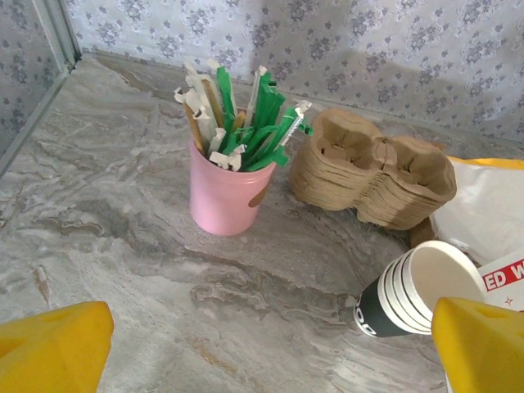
If the pink cup is towed to the left on screen, is it being pulled toward the brown cup carrier?
=> no
Which side of the brown cup carrier, right or left, should a spoon go if it must sit between the brown cup carrier and the pink cup in the picture?
=> left
